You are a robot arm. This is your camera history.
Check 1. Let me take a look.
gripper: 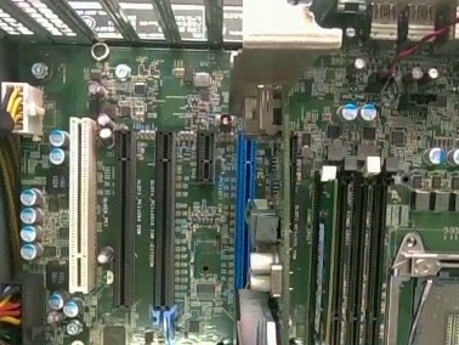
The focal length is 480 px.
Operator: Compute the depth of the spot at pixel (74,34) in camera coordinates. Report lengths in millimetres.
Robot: 232
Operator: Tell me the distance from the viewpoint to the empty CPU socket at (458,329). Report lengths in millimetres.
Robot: 246
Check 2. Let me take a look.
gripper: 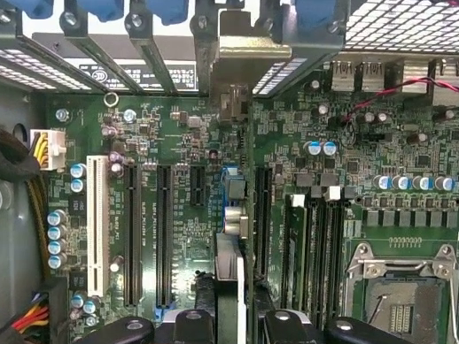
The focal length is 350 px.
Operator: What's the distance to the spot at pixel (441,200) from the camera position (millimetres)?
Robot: 231
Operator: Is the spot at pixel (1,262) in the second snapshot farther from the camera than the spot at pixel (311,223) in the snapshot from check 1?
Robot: no
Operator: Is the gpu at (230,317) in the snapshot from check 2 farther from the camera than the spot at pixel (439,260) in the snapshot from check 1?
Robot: no
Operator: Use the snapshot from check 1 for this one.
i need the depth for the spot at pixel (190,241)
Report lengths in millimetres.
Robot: 246
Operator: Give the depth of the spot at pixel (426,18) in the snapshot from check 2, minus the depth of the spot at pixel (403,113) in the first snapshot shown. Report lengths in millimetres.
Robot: -106
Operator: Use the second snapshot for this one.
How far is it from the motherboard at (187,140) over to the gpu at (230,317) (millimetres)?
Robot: 117
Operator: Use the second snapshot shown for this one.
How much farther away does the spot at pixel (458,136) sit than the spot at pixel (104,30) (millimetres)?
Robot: 122
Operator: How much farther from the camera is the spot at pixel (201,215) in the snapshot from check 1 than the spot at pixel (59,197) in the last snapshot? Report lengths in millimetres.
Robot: 33
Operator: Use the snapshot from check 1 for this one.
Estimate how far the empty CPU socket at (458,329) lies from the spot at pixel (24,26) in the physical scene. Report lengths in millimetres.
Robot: 262
